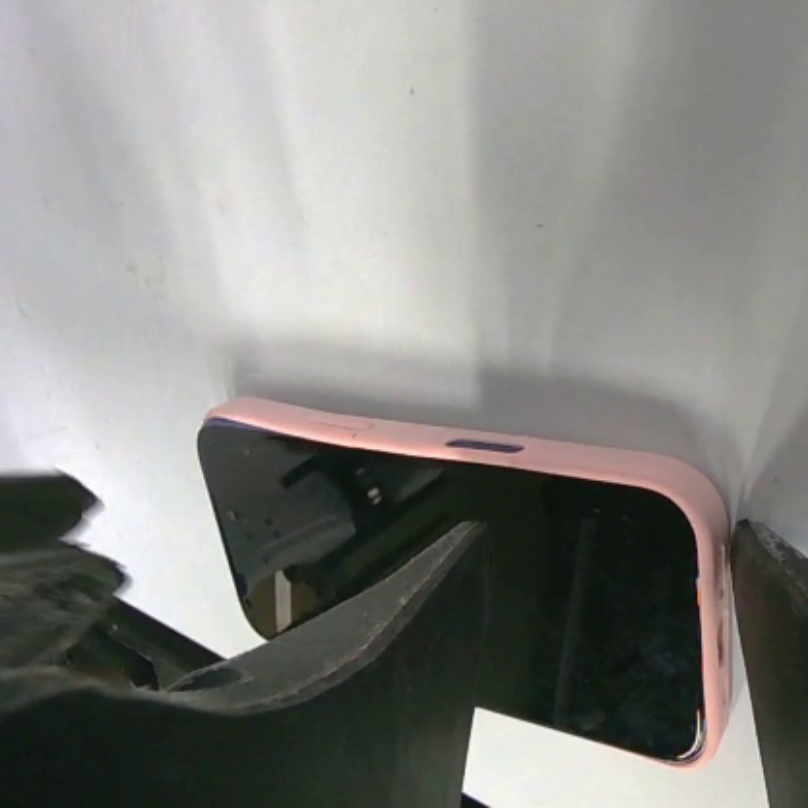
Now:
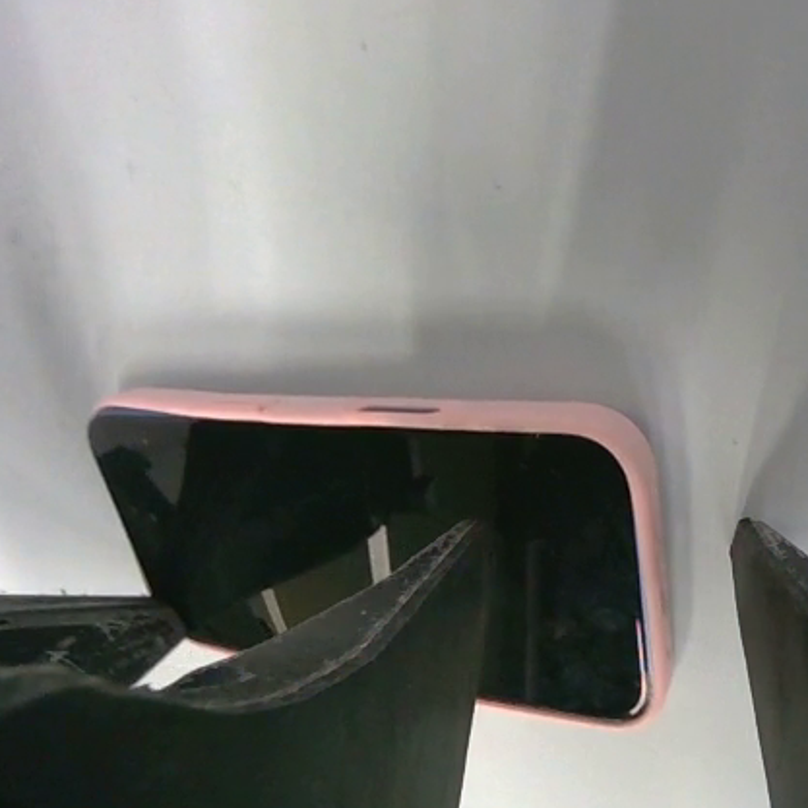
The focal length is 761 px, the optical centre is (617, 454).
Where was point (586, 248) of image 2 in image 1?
[652, 299]
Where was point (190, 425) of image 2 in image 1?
[288, 443]
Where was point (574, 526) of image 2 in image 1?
[636, 572]
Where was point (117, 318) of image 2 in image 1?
[221, 336]
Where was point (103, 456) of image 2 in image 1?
[208, 463]
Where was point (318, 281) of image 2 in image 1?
[397, 315]
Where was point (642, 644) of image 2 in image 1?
[699, 690]
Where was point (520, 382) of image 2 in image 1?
[587, 424]
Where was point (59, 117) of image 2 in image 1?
[168, 151]
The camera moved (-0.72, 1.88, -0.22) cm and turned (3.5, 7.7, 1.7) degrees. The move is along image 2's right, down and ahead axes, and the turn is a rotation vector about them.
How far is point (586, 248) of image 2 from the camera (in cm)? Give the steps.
In image 1: (652, 299)
Lens distortion: small
With the camera's turn undone = (652, 299) rotated by (-3.5, -7.7, -1.7) degrees = (546, 347)
Disparity in y = 347 - 248 = 99 px
Pixels from centre = 347 - 454 = -107 px
Depth = (focal length * move down - pixels from centre * move ahead) / disparity = (761 * 1.88 - (-107) * (-0.22)) / 99 = (1430.68 - 23.54) / 99 = 1407.14 / 99 = 14.2 cm
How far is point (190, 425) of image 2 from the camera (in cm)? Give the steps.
In image 1: (288, 443)
Lens distortion: small
With the camera's turn undone = (288, 443) rotated by (-3.5, -7.7, -1.7) degrees = (158, 503)
Disparity in y = 503 - 425 = 78 px
Pixels from centre = 503 - 454 = 49 px
Depth = (focal length * move down - pixels from centre * move ahead) / disparity = (761 * 1.88 - 49 * (-0.22)) / 78 = (1430.68 - (-10.78)) / 78 = 1441.46 / 78 = 18.5 cm
